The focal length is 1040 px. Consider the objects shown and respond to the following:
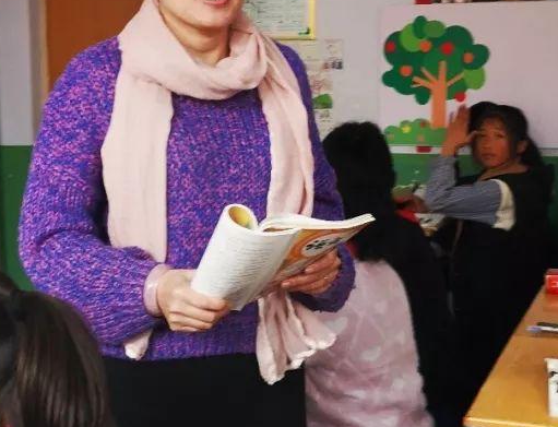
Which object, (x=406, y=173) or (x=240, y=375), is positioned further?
(x=406, y=173)

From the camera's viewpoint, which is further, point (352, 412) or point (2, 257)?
point (2, 257)

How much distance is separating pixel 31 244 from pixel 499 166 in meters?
2.83

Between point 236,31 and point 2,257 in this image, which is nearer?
point 236,31

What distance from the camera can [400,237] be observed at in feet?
8.01

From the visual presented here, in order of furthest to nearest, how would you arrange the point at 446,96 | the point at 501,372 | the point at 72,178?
the point at 446,96 → the point at 501,372 → the point at 72,178

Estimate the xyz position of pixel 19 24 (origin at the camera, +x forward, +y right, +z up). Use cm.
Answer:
(526, -133, 97)

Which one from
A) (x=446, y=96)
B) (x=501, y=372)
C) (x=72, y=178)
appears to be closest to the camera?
(x=72, y=178)

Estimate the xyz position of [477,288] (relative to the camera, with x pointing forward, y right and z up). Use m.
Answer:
(3.73, 0.70, -0.27)

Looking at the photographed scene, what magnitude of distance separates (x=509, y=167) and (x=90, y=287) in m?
2.78

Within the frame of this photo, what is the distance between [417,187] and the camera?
15.6 ft

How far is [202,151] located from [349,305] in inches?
32.7

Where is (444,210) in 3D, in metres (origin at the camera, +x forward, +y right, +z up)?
(3.73, 0.59, 0.01)

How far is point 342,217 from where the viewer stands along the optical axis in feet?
5.96

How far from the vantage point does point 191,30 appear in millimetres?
1632

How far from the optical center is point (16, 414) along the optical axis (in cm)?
120

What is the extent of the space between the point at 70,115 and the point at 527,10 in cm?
350

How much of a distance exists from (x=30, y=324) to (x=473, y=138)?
332 centimetres

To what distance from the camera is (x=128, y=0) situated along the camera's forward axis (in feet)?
16.9

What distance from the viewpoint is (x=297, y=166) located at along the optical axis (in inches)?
66.1

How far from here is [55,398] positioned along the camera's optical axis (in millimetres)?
1193

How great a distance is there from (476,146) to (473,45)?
2.38ft

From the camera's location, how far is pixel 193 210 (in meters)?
1.59
